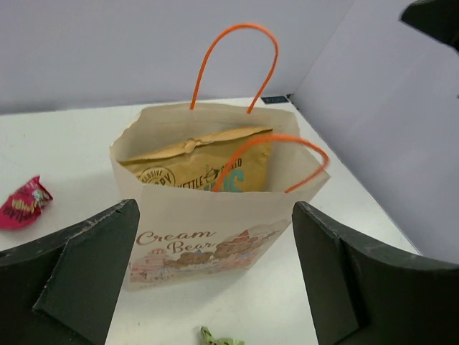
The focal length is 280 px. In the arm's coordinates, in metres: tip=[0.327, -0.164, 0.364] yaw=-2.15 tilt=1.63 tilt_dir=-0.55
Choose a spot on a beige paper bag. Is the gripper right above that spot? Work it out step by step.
Beige paper bag: pixel (195, 233)
Going straight down, the gripper lands: below the image
Gap right in the image ≈ 0.025 m
Gap up in the image ≈ 0.076 m
Image right, in the arm's axes = (cos(yaw), sin(yaw)) = (cos(-2.15), sin(-2.15)) = (-0.547, -0.837)
Image up, in the arm's axes = (-sin(yaw), cos(yaw)) = (0.837, -0.547)
Move = gap right * image right + gap up * image up = 0.025 * (-0.547, -0.837) + 0.076 * (0.837, -0.547) = (0.050, -0.062) m
Target = tip + move = (0.327, -0.164) + (0.050, -0.062) = (0.377, -0.226) m
Length of the move = sqrt(0.050^2 + (-0.062)^2) = 0.080 m
Lined up (within 0.02 m)? 0.080 >= 0.02, so no
